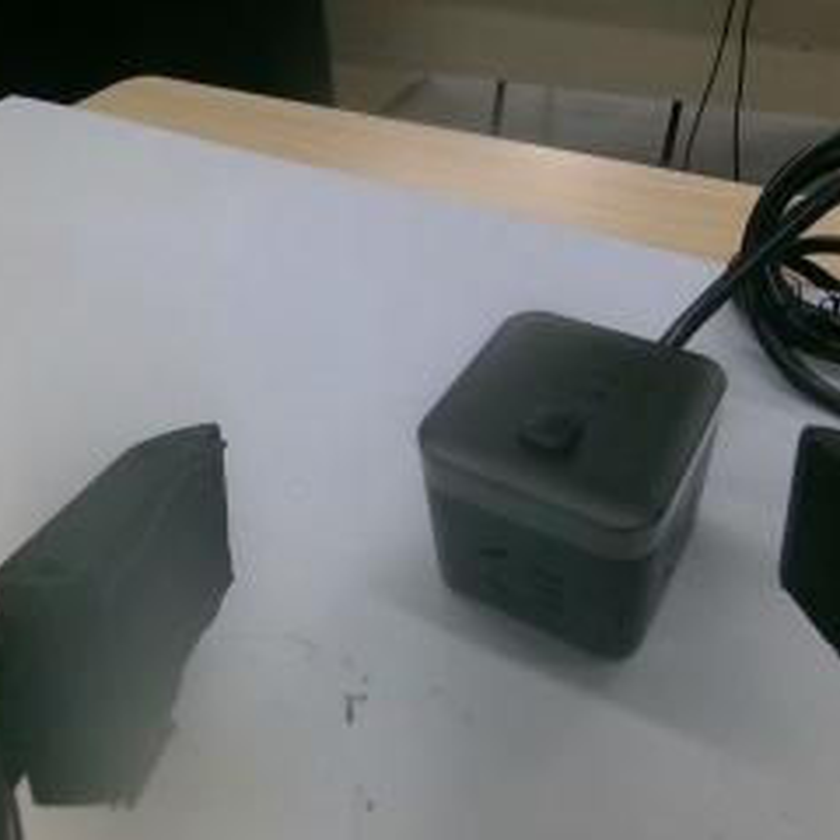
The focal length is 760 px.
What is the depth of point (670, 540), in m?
0.177
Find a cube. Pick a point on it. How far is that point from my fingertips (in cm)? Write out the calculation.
Where the fingertips would meet: pixel (496, 463), depth ≈ 11.2 cm
Cube: pixel (572, 474), depth ≈ 16.5 cm
Forward = object depth - fingertip depth = 16.5 - 11.2 = 5.3 cm
Right of the fingertips ≈ 2.1 cm
Down from the fingertips ≈ 0.5 cm
Distance = sqrt(forward^2 + right^2 + down^2) = sqrt(5.3^2 + 2.1^2 + 0.5^2) = 5.7 cm
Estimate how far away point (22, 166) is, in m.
0.441
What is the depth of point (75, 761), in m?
0.068
